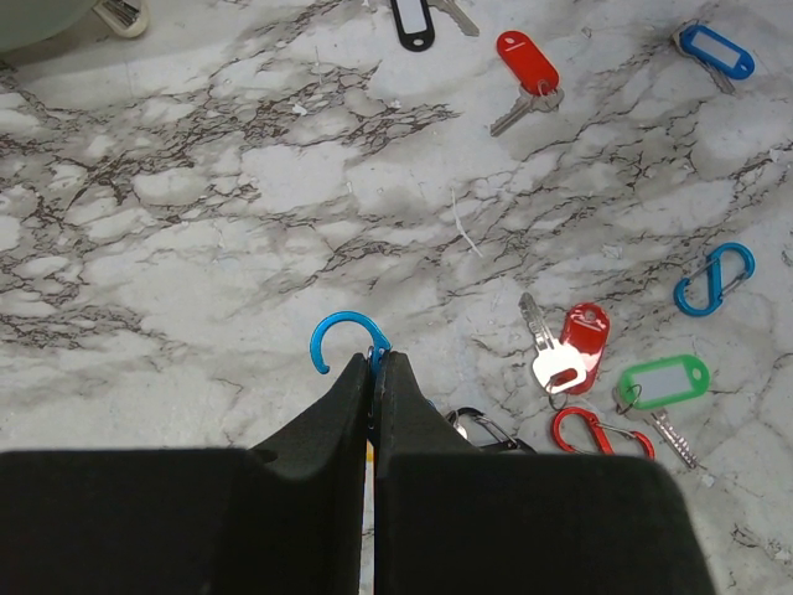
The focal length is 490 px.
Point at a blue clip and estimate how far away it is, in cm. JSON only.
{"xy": [716, 291], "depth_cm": 25.5}
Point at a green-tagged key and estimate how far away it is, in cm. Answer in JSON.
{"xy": [653, 384], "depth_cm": 24.3}
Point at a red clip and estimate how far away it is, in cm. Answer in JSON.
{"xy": [590, 418], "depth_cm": 23.5}
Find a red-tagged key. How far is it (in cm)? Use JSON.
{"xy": [587, 325], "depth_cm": 25.0}
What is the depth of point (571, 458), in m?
0.03
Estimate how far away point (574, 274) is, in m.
0.26
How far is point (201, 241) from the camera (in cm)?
25.5
